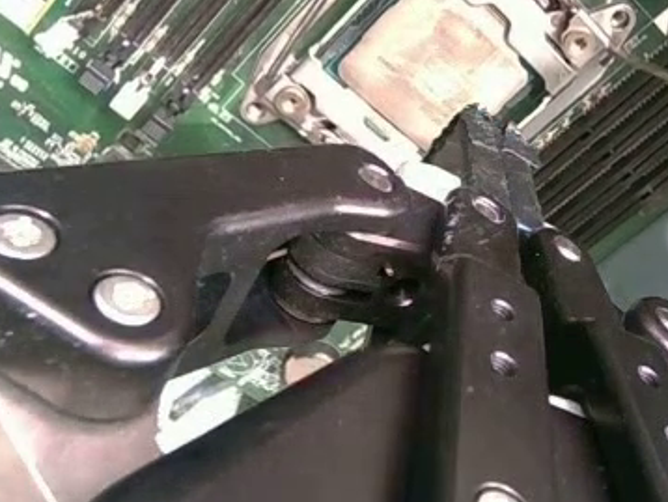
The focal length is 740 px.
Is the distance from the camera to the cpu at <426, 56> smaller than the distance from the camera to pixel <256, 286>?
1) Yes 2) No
2
